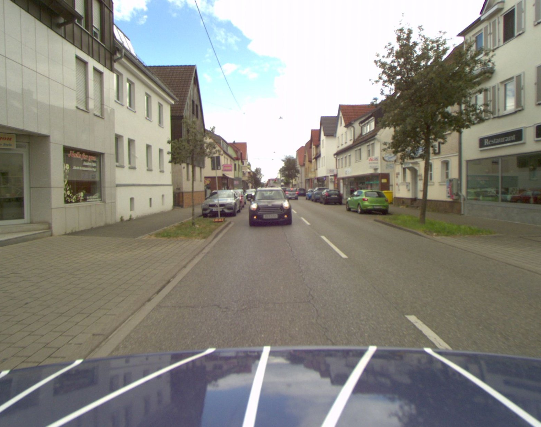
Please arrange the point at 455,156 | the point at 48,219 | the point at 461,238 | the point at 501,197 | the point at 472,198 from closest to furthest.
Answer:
the point at 48,219 → the point at 461,238 → the point at 501,197 → the point at 472,198 → the point at 455,156

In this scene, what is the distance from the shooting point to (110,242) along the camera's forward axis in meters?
9.36

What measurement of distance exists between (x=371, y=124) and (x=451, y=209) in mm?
16244

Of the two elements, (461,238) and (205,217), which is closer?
(461,238)

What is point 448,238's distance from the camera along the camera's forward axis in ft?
32.2

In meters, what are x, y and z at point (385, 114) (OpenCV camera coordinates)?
(4.36, -3.78, 11.68)

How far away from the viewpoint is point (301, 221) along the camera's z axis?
14940mm

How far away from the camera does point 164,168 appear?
1902 cm

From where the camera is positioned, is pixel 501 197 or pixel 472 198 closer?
pixel 501 197

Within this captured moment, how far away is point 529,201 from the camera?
13.0m

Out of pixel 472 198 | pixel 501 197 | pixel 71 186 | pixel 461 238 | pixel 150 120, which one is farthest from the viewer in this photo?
pixel 150 120

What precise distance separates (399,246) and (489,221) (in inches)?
279

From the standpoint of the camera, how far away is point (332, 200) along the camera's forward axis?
93.1 ft

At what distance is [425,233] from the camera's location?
34.8 ft

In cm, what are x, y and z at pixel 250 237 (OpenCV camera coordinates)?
(-69, 79, 1075)

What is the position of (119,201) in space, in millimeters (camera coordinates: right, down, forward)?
(-6456, -529, 13291)

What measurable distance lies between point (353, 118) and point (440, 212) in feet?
76.7

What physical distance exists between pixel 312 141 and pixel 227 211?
51783 millimetres

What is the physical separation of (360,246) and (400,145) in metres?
5.98

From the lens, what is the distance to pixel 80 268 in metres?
6.48

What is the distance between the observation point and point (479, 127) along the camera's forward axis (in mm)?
13798

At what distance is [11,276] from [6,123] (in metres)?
4.11

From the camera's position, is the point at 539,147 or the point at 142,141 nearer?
the point at 539,147
